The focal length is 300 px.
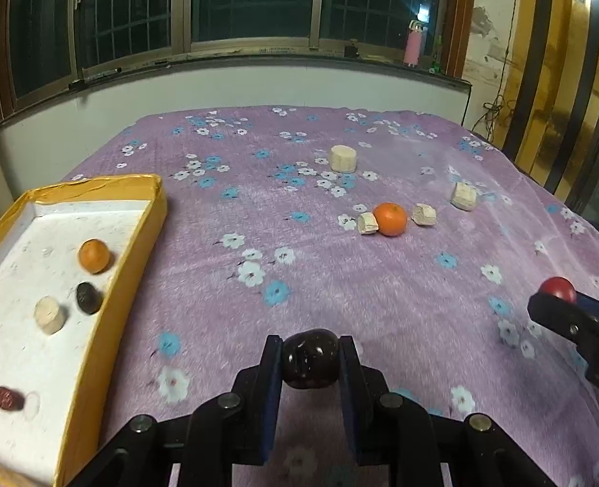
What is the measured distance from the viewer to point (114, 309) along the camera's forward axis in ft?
0.552

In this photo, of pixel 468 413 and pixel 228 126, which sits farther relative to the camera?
pixel 228 126

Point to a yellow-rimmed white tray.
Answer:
(73, 423)

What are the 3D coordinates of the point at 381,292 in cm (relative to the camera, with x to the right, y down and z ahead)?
(6.5, 3.8, 22.6)

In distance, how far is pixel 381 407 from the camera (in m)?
0.072

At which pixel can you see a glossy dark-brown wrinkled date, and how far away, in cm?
[311,358], 10.4 cm

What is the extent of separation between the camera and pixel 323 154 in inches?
16.92

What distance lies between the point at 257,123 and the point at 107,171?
296 mm

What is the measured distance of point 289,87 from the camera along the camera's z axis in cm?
116.9

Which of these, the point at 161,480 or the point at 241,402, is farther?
the point at 241,402

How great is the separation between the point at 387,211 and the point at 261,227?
0.122 meters

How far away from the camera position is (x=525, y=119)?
102.0cm

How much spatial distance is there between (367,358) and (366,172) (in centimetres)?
27.4

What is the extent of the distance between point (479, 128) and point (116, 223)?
1597mm

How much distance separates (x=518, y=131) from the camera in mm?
1086

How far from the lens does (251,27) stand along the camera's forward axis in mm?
1096

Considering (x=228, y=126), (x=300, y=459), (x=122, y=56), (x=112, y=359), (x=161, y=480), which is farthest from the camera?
(x=122, y=56)

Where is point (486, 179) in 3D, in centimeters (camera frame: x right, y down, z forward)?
(30.5, -11.1, 40.9)

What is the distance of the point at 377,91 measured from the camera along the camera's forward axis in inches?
46.38

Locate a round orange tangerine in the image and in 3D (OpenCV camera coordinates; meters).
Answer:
(390, 219), at (0.084, -0.023, 0.267)
